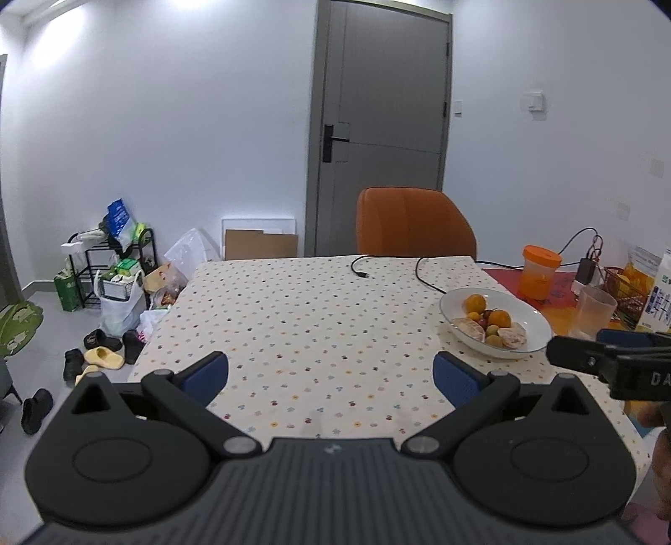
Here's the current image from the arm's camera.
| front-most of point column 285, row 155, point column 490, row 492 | point column 490, row 492 |
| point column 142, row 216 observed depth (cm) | 173 |
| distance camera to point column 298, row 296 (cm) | 57 |
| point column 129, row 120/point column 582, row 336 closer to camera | point column 582, row 336 |
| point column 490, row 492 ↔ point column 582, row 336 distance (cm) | 60 |
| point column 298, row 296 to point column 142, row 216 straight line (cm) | 170 |
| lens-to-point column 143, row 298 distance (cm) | 161 |
